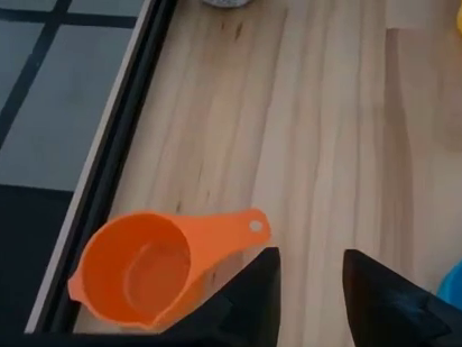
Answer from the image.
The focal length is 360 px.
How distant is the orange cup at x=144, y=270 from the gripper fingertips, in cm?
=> 24.1 centimetres.
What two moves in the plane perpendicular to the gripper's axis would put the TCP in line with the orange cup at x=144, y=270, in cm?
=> Left: 13.2 centimetres / down: 10.2 centimetres.
